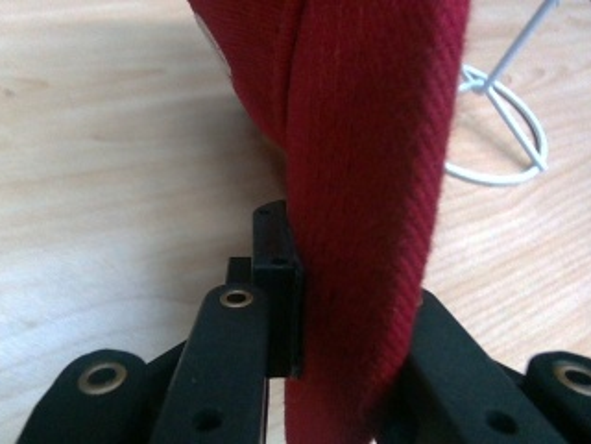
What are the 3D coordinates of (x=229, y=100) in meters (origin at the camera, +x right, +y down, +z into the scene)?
(-0.042, -0.078, 0.254)

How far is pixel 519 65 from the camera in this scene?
1.292 feet

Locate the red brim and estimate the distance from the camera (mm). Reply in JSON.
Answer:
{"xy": [362, 185], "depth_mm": 65}

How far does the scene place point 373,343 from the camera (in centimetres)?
6.6

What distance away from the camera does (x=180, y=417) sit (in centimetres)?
4.8

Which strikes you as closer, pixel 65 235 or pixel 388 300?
pixel 388 300

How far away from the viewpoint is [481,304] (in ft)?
0.73

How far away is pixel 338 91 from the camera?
0.217 ft

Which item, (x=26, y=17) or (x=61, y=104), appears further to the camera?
(x=26, y=17)

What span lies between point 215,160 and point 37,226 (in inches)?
3.77

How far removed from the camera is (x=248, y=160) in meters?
0.23

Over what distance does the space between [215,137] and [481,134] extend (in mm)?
202

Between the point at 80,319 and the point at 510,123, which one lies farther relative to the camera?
the point at 510,123

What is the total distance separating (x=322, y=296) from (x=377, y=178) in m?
0.03

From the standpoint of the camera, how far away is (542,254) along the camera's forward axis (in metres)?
0.26

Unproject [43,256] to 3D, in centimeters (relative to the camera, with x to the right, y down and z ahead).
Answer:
(-11.1, 1.5, 16.6)

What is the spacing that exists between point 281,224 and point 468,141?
0.812ft

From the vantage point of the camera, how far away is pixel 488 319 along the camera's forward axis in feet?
0.71
